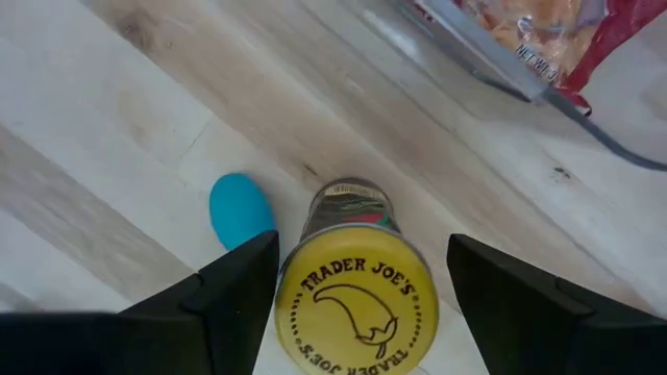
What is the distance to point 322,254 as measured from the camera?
7.8cm

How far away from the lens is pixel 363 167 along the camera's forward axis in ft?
0.645

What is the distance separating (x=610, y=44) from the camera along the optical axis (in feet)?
0.496

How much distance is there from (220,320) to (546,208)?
0.198 m

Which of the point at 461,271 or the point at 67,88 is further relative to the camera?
the point at 67,88

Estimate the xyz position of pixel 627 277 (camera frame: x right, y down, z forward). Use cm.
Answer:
(17.7, 5.3, 20.3)

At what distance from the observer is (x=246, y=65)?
0.616 feet

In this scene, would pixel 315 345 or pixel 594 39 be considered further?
pixel 594 39

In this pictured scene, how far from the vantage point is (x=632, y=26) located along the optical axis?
0.149m

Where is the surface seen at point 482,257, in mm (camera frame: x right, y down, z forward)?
(37, 17, 84)

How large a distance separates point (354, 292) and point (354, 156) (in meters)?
0.125

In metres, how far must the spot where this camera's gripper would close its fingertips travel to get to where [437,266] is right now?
0.114

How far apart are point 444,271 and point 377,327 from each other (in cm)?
14.0

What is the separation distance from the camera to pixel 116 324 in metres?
0.037

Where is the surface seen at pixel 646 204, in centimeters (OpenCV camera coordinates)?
(18.0, 0.9, 19.4)

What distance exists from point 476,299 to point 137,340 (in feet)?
0.252

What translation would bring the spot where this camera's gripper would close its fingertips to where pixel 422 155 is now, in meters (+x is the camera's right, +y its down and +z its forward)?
(0.040, -0.038, 0.084)

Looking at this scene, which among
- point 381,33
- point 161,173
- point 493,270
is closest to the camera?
point 493,270

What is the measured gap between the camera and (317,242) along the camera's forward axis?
0.080 m

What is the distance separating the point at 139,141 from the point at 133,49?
0.168ft

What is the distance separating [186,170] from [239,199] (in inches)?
1.48

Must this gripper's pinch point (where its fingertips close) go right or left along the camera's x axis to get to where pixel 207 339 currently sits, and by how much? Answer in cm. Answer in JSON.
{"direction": "left", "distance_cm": 3.3}

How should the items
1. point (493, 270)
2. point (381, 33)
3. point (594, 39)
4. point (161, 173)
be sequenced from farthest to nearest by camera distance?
1. point (161, 173)
2. point (381, 33)
3. point (594, 39)
4. point (493, 270)

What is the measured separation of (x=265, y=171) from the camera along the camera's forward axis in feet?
0.653

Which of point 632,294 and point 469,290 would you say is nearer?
point 469,290

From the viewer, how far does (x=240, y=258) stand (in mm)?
82

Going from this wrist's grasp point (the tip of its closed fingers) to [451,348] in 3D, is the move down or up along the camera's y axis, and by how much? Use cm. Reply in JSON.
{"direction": "down", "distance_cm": 8.4}
